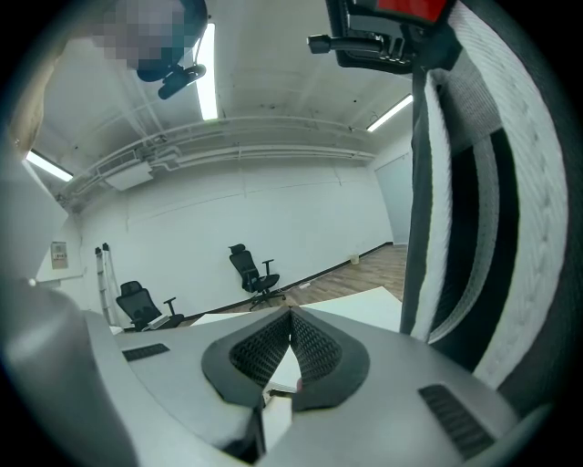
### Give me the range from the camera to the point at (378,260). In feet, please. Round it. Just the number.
9

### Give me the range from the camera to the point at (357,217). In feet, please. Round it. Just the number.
12

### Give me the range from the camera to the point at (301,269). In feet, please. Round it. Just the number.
9

